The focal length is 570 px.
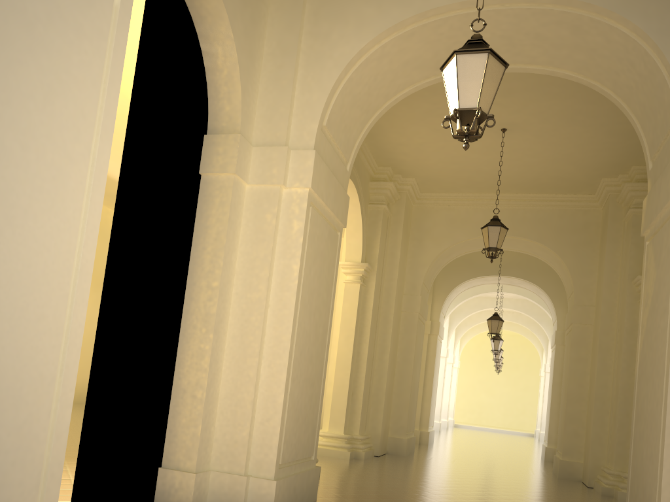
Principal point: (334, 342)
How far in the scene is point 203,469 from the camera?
598 cm

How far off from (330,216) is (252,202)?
1135 mm

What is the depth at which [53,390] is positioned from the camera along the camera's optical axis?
2964mm

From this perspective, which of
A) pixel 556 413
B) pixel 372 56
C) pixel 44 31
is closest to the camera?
pixel 44 31

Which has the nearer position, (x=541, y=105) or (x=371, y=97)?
(x=371, y=97)

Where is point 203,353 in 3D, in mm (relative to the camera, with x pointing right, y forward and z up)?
(-1361, 5943, -114)

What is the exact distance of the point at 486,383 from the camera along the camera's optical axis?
129ft

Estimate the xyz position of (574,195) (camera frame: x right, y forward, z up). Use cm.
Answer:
(562, 1343, 345)

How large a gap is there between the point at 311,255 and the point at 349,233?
626cm

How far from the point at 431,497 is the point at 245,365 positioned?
13.0 ft

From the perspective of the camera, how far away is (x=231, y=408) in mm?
6111

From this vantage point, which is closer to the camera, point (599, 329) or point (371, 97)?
point (371, 97)

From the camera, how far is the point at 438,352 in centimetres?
1913

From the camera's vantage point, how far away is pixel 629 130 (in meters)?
10.2

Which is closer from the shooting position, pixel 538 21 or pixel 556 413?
pixel 538 21

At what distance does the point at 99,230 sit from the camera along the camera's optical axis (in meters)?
19.2

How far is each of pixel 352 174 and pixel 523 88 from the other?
357 centimetres

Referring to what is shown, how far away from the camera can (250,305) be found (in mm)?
6186

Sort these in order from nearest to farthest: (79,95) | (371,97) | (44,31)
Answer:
1. (44,31)
2. (79,95)
3. (371,97)

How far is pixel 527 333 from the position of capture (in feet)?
111

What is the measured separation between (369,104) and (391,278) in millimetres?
6657

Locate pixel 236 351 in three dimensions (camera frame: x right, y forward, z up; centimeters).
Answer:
(-106, 617, -10)

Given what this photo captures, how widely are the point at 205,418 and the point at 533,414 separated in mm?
35825
